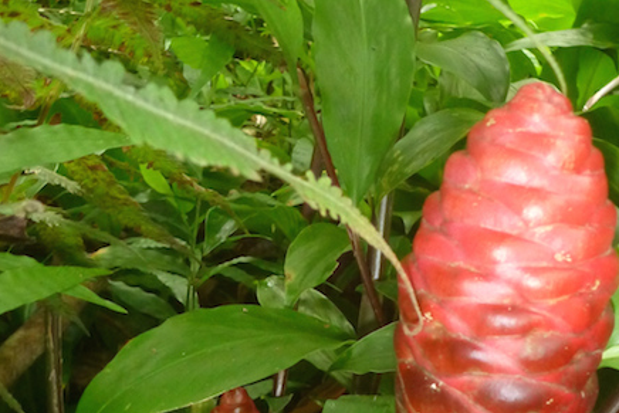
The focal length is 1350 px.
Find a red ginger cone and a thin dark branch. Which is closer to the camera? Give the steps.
Red ginger cone: pixel (507, 308), depth ≈ 32.8 cm
Thin dark branch: pixel (334, 178), depth ≈ 50.0 cm
Depths: 32.8 < 50.0
Closer: red ginger cone
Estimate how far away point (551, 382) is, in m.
0.334
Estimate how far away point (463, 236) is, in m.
0.332
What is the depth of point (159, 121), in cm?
29.3
